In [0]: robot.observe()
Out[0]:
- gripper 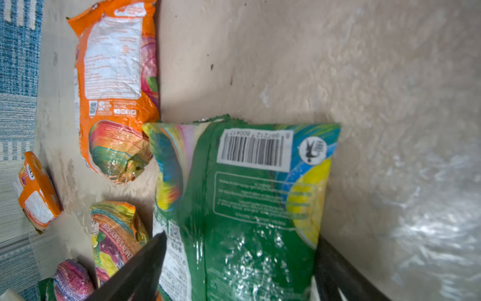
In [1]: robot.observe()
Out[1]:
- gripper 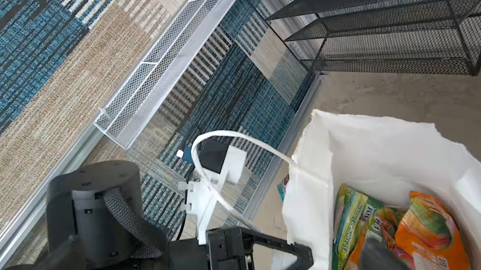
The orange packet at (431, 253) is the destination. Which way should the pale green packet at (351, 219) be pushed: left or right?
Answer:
right
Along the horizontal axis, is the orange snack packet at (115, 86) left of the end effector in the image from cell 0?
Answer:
yes
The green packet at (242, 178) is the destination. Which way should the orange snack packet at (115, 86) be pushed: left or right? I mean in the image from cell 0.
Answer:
right
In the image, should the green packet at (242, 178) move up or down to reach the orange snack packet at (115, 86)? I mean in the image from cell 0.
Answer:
up
